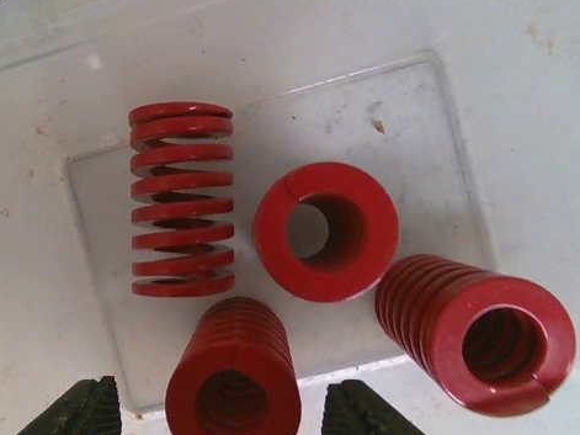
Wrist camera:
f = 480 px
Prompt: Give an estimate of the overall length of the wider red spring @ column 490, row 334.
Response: Approx. 5.2 cm

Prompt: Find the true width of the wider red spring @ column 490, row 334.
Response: Approx. 2.8 cm

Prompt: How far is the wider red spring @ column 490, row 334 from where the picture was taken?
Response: Approx. 11.0 cm

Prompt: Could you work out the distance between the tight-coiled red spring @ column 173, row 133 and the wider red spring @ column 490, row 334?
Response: Approx. 9.0 cm

